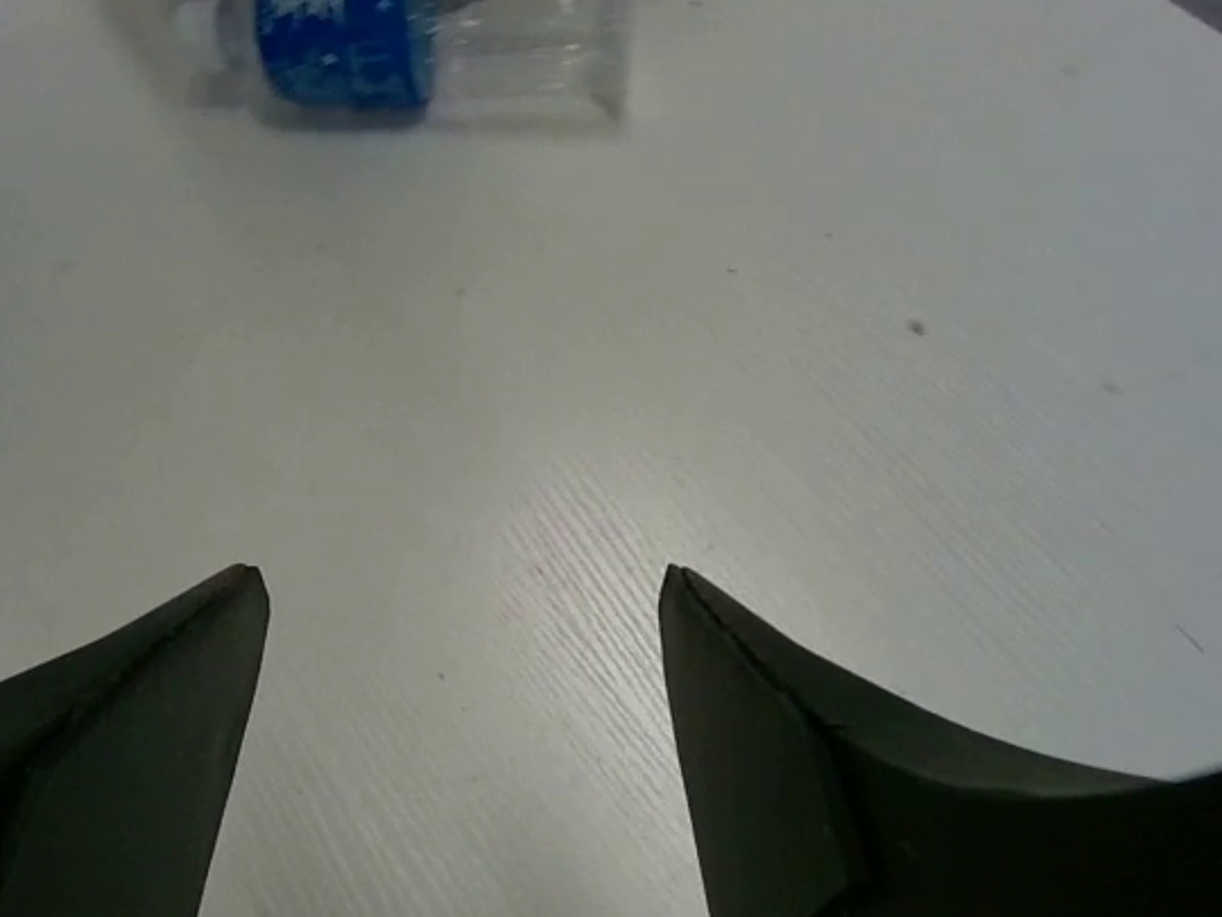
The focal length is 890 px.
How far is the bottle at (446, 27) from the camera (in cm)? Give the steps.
True size: about 21.6 cm
Endpoints: (175, 27), (627, 27)
Apparent size = 627 - 175 = 452 px
Distance = focal length * true size / apparent size = 890 * 21.6 / 452 = 42.5 cm
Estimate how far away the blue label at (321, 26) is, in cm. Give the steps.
True size: about 7.9 cm
Endpoints: (256, 26), (435, 26)
Apparent size = 435 - 256 = 179 px
Distance = focal length * true size / apparent size = 890 * 7.9 / 179 = 39.3 cm
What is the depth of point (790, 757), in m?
0.09
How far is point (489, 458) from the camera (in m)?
0.35
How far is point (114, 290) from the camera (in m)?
0.40
